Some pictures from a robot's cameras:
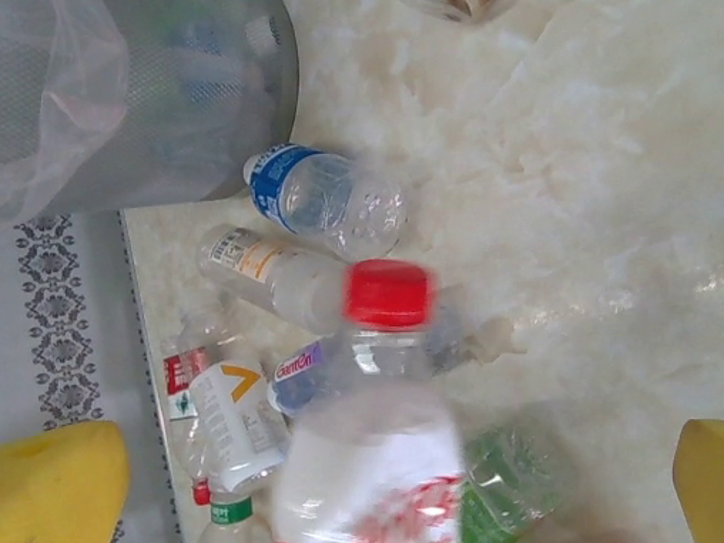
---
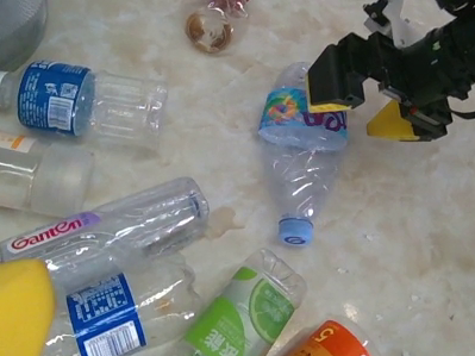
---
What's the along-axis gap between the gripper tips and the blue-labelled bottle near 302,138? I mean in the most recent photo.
0.356 meters
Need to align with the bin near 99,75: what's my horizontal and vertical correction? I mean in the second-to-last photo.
left: 0.177 meters, up: 0.016 meters
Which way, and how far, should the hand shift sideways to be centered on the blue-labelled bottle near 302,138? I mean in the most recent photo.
right: 0.017 meters
